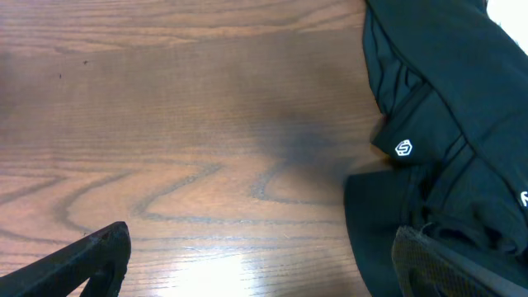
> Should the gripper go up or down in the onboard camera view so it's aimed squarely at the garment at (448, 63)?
up
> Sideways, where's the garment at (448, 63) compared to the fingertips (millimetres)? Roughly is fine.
196 right
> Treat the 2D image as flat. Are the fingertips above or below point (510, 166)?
below
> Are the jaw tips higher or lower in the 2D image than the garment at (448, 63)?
lower
